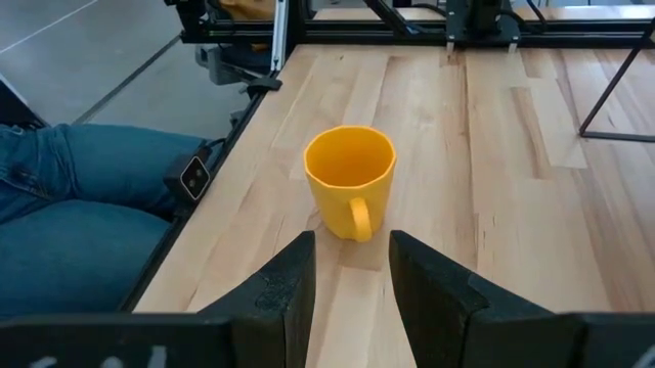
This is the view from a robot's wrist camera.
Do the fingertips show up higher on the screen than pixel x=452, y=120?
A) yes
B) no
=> B) no
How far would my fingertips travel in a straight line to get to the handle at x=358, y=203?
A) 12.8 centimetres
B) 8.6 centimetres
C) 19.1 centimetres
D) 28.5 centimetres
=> C) 19.1 centimetres
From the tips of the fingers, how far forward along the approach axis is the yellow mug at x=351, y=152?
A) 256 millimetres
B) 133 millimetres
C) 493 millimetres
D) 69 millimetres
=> A) 256 millimetres
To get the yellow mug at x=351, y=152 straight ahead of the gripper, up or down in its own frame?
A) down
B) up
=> A) down
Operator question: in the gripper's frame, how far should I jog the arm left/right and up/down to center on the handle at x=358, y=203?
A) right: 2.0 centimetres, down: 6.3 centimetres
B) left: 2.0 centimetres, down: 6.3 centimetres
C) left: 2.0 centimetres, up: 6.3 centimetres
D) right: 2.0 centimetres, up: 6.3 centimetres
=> A) right: 2.0 centimetres, down: 6.3 centimetres
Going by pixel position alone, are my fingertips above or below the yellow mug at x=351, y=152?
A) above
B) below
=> B) below
